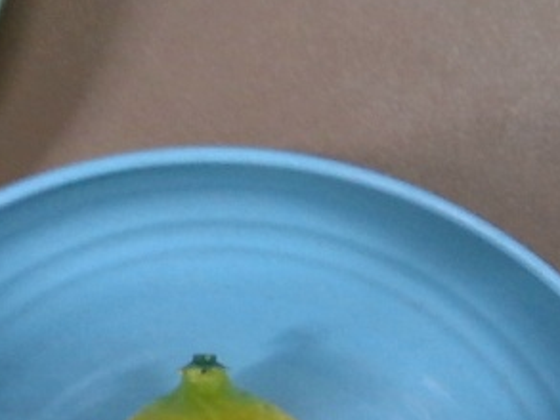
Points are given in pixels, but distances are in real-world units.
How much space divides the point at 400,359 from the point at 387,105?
2.11 inches

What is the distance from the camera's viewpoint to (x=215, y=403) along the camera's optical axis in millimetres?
118

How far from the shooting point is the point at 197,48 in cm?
16.0

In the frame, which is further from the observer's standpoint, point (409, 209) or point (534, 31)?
point (534, 31)

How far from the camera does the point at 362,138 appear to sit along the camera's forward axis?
0.16 m

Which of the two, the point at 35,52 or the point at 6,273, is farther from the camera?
the point at 35,52

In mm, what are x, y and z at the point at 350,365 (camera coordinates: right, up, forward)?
(14, -31, 143)

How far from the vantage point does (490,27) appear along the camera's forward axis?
158 mm

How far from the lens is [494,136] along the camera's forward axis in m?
0.16

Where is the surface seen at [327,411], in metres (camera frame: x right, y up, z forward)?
(0.009, -0.040, 0.144)

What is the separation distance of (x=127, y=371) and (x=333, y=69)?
7.5 centimetres

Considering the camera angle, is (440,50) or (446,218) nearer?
(446,218)

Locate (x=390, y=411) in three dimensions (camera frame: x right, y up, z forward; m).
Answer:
(0.022, -0.040, 0.144)

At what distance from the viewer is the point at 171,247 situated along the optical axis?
0.463ft

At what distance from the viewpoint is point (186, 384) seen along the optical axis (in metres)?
0.12

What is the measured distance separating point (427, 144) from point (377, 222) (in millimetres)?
29

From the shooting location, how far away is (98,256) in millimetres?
141

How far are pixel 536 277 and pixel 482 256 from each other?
0.44 inches

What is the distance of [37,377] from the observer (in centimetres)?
14.3
